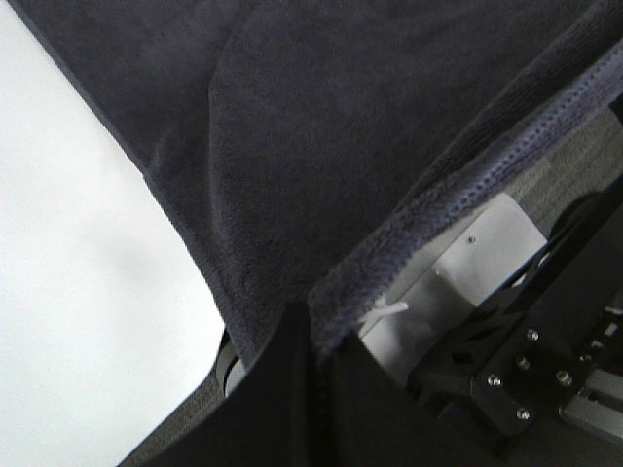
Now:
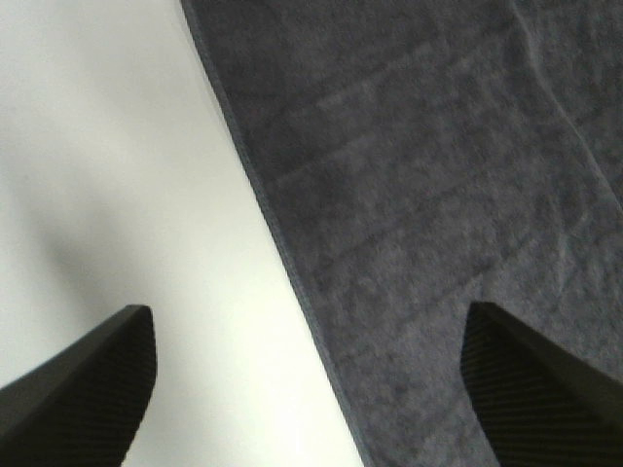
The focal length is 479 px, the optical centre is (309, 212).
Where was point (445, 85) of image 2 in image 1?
out of view
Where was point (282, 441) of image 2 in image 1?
[67, 155]
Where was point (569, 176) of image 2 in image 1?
out of view
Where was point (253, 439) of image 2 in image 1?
[38, 155]
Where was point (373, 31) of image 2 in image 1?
out of view
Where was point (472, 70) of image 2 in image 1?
out of view
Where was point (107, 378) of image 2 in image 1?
on the gripper
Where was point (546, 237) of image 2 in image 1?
out of view
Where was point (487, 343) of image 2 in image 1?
on the gripper
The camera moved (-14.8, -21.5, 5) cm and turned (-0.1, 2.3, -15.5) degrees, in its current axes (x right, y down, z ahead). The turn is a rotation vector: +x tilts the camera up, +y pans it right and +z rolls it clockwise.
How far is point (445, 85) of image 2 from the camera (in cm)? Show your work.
Match in image 1: out of view, so can't triangulate
Estimated depth ≈ 29.8 cm
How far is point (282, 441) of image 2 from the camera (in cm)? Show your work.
Match in image 1: (67, 155)
Lens distortion: small
With the camera's turn undone = (67, 155) rotated by (0.1, -2.3, 15.5) degrees = (67, 86)
Shift in y = 86 - 441 = -355 px
Pixels from centre = 86 - 212 = -126 px
Depth = (focal length × move down - pixels from centre × move ahead) / shift = (479 × (-21.5) - (-126) × 5) / (-355) = (-10298.5 - (-630)) / (-355) = -9668.5 / (-355) = 27.2 cm
